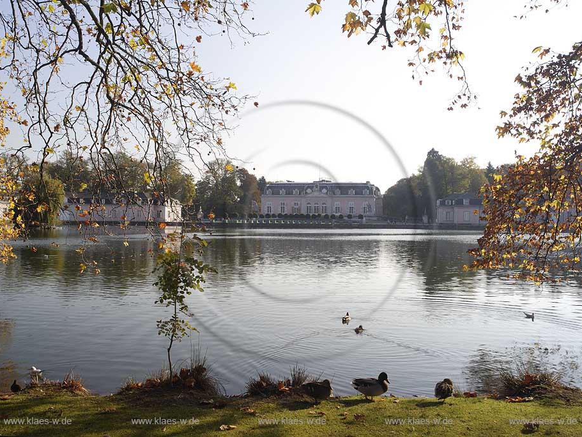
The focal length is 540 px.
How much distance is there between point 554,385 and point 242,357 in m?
4.64

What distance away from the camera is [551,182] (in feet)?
21.8

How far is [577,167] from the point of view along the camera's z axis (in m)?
6.82

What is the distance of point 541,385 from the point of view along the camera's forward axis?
6.62 metres

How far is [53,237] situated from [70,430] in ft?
142

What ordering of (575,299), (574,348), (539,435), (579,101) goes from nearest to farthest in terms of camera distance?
(539,435), (579,101), (574,348), (575,299)

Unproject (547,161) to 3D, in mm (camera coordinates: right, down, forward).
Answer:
(3194, -706, 6667)

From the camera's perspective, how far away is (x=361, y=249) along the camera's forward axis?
35.0 m

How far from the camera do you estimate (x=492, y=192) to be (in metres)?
7.40

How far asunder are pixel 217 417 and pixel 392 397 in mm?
2404

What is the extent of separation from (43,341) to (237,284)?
8.30m

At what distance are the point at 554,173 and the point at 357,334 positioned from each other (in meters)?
5.32

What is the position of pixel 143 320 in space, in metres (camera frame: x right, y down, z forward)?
(-3.15, 2.18, 11.51)

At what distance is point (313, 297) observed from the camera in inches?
595

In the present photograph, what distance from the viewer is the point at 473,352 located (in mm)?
9370

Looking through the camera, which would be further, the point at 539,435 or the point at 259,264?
the point at 259,264

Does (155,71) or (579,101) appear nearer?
(155,71)

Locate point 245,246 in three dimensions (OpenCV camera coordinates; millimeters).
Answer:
(-3061, 1901, 36333)

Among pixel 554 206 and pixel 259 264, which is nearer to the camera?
pixel 554 206

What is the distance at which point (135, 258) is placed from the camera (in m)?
26.4

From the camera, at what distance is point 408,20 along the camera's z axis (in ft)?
17.1

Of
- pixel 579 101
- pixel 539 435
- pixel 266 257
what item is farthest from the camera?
pixel 266 257

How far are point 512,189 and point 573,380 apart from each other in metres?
3.01
